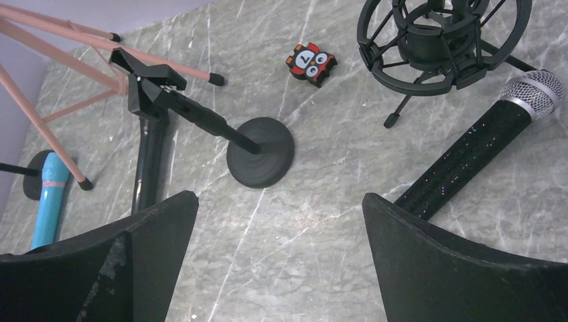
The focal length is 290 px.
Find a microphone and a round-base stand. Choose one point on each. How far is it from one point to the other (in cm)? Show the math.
Microphone: at (533, 92), depth ≈ 28.8 cm
Round-base stand: at (259, 169), depth ≈ 42.5 cm
Offset across the image ≈ 29.9 cm
Depth offset = 42.5 − 28.8 = 13.7 cm
Straight-line distance = √(offset across the image² + depth offset²) = √(29.9² + 13.7²) = 32.9 cm
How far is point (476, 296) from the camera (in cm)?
5.8
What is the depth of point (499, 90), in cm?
34.3
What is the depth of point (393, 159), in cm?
36.9
